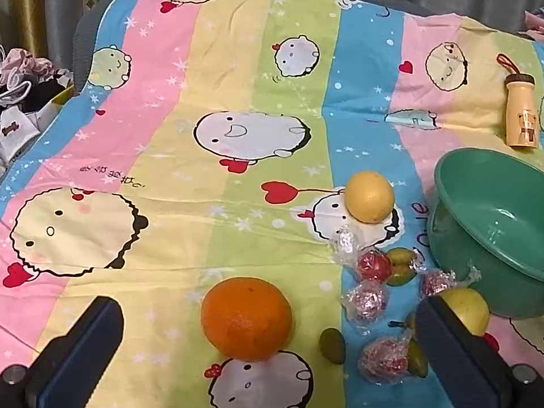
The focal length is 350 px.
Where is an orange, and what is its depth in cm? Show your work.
Location: (244, 314)
Opposite edges: (201, 319), (292, 319)
Size in pixels = 292 - 201 = 91 px
Physical size ~ 6.3 cm
Distance from the camera = focal length * physical size / size in pixels = 350 * 6.3 / 91 = 24.2 cm
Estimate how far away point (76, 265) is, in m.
0.286
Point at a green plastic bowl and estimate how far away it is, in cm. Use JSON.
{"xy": [504, 219], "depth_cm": 36.6}
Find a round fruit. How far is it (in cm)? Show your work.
Location: (368, 190)
Opposite edges: (369, 170), (369, 223)
Size in pixels = 223 - 170 = 53 px
Physical size ~ 5.5 cm
Distance from the camera = focal length * physical size / size in pixels = 350 * 5.5 / 53 = 36.3 cm
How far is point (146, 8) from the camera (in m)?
0.536
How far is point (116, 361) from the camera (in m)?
0.223
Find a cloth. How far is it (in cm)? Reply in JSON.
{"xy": [210, 144], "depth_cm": 46.8}
